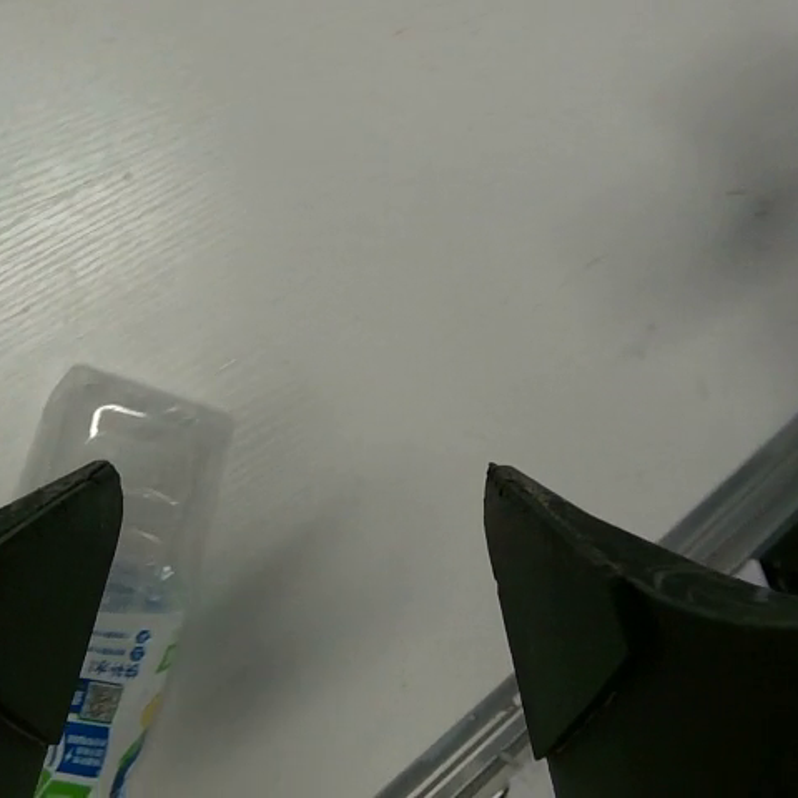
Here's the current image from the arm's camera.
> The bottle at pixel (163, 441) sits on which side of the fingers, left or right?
Left.
